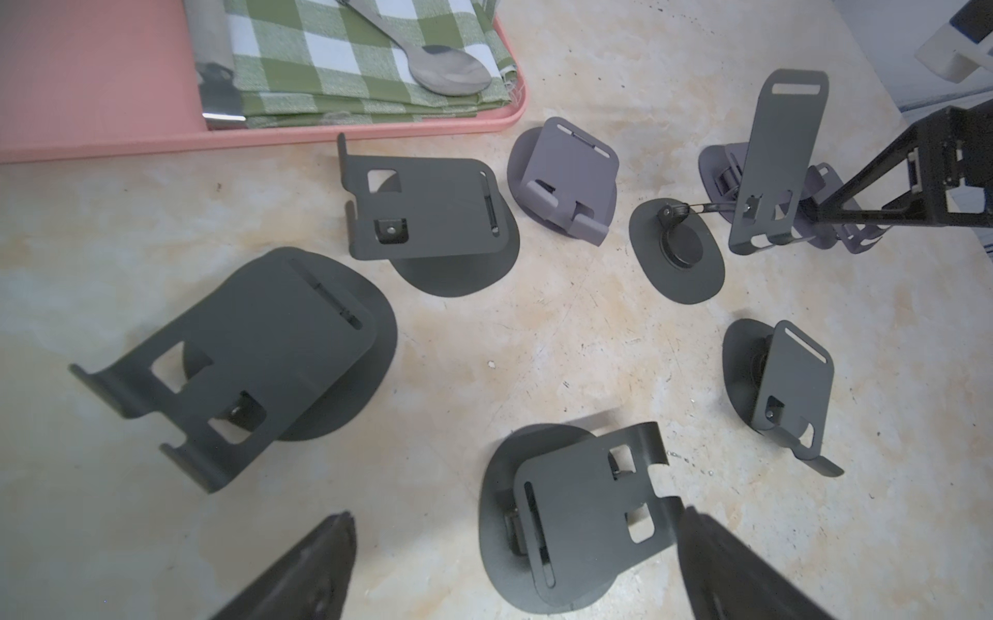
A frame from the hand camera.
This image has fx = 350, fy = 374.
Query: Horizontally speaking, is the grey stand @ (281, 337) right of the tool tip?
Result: nope
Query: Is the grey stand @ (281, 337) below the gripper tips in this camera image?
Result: Nope.
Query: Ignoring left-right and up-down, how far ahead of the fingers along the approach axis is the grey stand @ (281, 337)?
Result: Roughly 6.4 cm.
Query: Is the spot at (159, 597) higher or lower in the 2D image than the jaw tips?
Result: Lower.
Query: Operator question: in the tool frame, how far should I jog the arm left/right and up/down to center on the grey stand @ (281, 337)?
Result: 9.4 cm to the left; 2.0 cm up.
